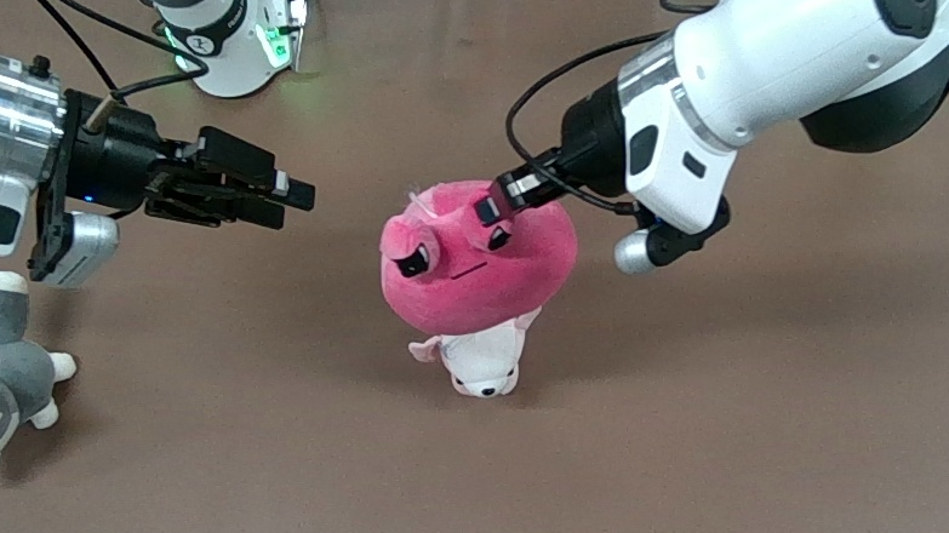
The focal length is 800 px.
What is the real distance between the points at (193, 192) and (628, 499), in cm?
67.6
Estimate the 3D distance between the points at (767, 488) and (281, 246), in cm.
78.3
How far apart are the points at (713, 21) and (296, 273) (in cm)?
86.1
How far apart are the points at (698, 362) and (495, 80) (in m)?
0.564
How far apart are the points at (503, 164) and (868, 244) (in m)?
0.561
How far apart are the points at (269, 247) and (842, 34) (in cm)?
97.1
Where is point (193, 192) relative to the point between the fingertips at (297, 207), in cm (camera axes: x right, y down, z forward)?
-5.1, 0.1, -8.2
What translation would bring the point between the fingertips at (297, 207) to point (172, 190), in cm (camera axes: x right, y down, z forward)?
-6.6, 0.1, -8.2
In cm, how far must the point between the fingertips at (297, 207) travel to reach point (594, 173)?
27.3
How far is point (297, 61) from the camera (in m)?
1.314
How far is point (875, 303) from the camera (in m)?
1.148
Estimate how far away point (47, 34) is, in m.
1.348
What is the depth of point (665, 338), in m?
1.135
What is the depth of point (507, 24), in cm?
132.9
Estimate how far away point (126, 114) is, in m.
0.558
